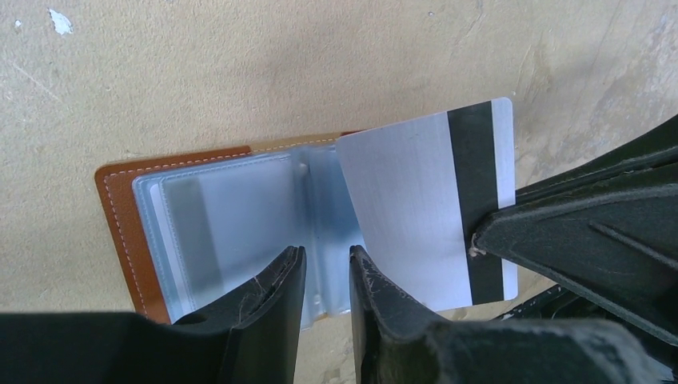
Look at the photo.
Horizontal centring requires the card holder at pixel (227, 210) to move toward the right.
If the robot picked up the brown leather at pixel (116, 175), it would carry it to the card holder at pixel (227, 210) by moving it to the right in the frame.
